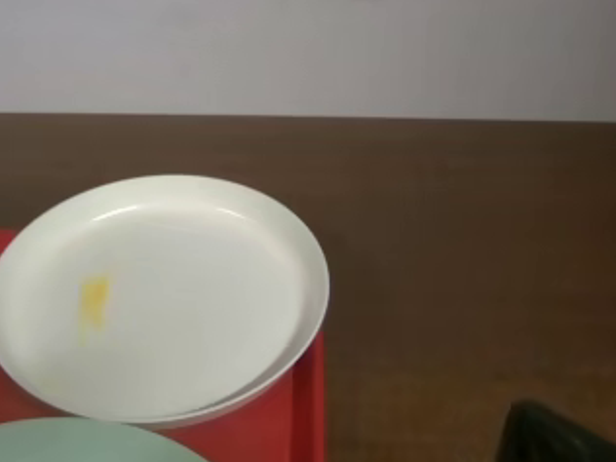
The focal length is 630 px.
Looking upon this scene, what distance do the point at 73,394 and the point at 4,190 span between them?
242 millimetres

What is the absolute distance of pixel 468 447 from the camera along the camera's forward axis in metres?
0.311

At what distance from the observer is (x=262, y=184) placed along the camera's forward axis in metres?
0.507

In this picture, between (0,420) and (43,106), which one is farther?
(43,106)

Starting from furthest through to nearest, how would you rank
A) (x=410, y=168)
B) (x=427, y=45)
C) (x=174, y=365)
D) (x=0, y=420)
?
(x=427, y=45) → (x=410, y=168) → (x=174, y=365) → (x=0, y=420)

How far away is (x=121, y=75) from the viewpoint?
589 mm

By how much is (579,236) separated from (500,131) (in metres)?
0.174

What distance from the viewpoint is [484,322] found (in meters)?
0.385

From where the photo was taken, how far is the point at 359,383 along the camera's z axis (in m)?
0.337

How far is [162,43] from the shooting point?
0.575m

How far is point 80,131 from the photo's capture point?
22.52 inches

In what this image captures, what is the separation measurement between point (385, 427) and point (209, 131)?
0.353 metres

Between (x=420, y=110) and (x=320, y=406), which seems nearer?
(x=320, y=406)

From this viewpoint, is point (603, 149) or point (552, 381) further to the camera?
point (603, 149)

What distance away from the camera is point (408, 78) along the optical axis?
611 millimetres

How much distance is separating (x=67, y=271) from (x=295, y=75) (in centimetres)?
32.5

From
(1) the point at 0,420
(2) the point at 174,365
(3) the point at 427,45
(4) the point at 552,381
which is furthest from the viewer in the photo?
(3) the point at 427,45

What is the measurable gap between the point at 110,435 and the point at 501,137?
464 mm

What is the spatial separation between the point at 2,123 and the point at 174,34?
19.3cm

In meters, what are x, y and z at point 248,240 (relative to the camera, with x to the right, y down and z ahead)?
(-0.038, 0.006, 0.392)

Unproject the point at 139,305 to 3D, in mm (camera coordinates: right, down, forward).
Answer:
(-96, 42, 351)

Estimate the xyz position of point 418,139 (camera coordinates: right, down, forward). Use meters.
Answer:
(0.097, -0.084, 0.597)

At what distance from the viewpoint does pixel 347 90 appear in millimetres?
614
